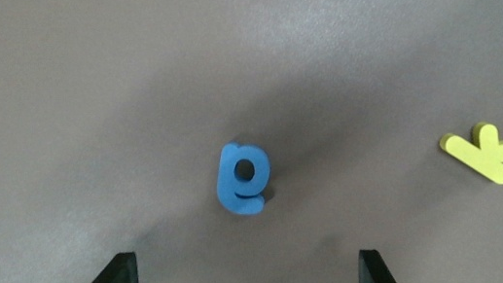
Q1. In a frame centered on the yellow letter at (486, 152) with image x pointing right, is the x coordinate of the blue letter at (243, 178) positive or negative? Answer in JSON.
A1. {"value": "negative"}

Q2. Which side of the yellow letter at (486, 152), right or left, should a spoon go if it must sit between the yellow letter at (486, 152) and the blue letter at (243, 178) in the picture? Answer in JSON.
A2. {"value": "left"}

